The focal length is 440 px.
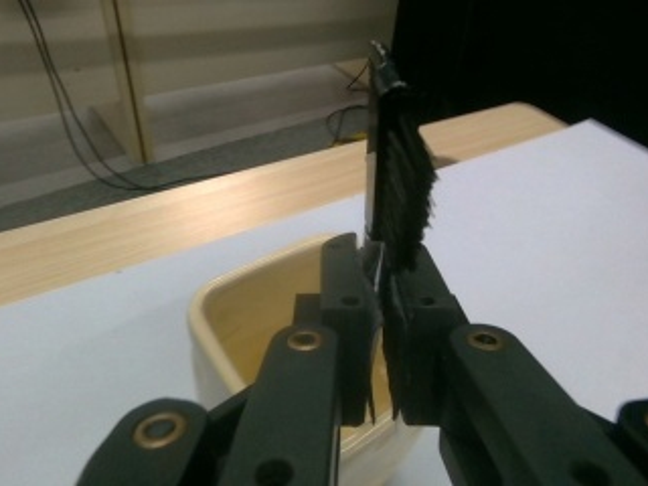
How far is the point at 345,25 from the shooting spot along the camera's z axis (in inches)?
63.47

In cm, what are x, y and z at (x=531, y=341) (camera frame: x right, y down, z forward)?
(14.3, 6.8, 30.1)

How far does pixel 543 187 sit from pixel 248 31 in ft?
4.06

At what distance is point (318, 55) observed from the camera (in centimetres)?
163.3

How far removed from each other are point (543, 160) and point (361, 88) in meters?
1.62

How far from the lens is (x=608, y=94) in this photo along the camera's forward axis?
1016mm

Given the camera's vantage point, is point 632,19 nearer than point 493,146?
No

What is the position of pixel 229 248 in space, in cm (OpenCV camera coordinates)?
(-7.0, 0.4, 32.9)

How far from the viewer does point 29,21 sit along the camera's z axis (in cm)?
104.0

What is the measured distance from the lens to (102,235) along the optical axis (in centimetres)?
35.2

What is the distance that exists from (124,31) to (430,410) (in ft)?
4.56

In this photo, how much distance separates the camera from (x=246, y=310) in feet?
0.61

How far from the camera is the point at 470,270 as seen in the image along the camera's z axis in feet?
1.13

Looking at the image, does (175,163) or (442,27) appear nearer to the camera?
(442,27)

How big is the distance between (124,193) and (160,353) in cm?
125.3

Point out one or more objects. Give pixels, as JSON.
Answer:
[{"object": "small black brush", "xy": [397, 173]}]

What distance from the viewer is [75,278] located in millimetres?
320

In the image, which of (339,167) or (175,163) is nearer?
(339,167)
